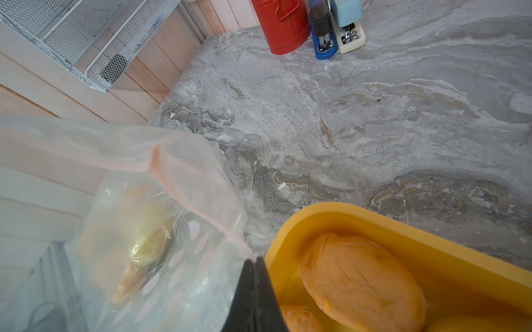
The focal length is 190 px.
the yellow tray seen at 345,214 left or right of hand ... right
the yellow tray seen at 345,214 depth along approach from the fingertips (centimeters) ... 5.3
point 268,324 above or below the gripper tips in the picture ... below
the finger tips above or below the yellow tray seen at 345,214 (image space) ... below
